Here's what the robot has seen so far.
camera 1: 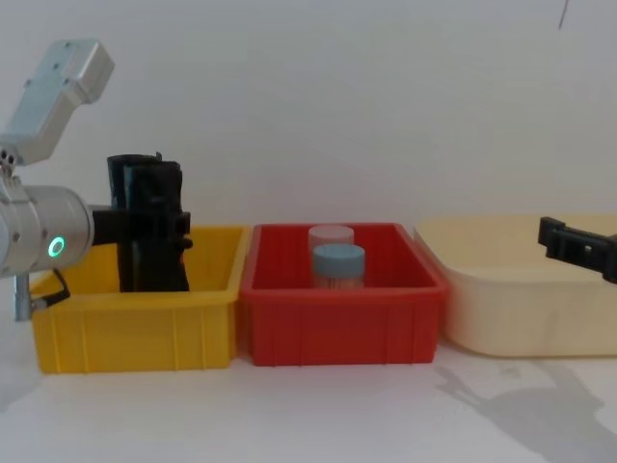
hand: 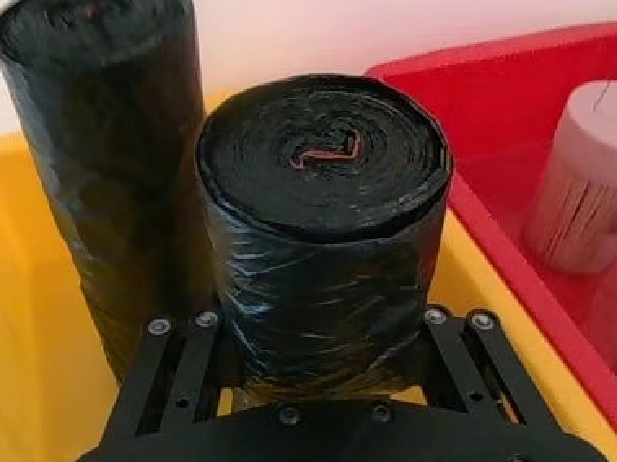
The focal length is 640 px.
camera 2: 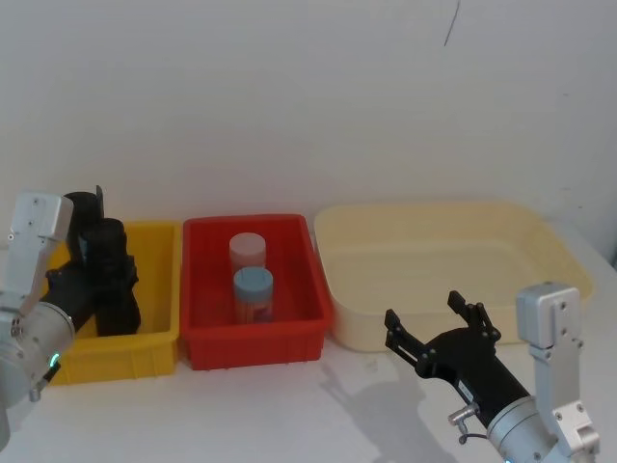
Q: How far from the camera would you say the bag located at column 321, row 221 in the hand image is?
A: 11.9 cm
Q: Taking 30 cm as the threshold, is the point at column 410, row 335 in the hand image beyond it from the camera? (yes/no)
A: No
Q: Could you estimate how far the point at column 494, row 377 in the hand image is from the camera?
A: 14.8 cm
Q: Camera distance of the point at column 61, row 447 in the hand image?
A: 27.2 cm
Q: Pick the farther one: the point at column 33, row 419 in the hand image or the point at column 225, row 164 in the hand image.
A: The point at column 33, row 419 in the hand image
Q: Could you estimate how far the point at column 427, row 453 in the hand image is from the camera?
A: 11.4 cm
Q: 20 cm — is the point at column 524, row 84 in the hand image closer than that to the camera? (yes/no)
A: No
